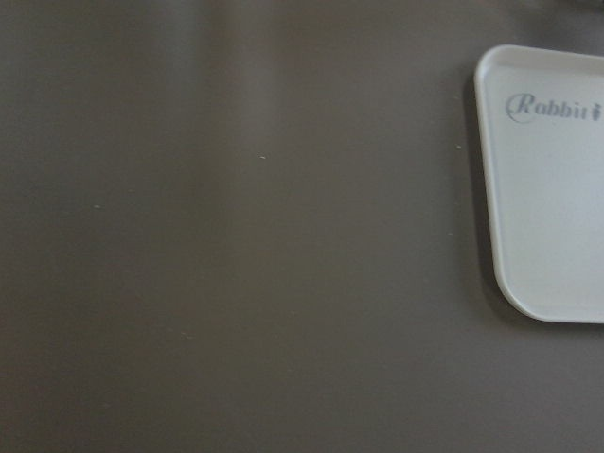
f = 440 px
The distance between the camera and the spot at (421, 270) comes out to 32 cm.
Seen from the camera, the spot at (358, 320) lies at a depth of 30 cm.
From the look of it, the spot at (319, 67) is 35 cm from the camera.
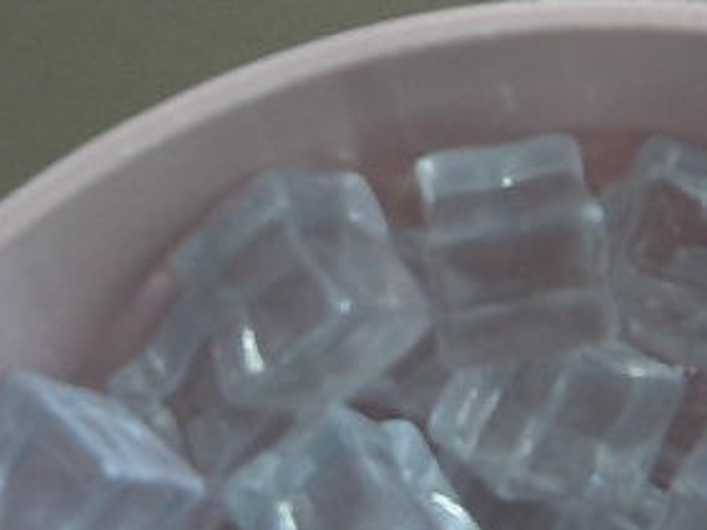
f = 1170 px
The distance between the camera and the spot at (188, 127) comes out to 12 cm.
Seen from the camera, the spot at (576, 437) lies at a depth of 16 cm.
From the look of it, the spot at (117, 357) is 15 cm from the camera.
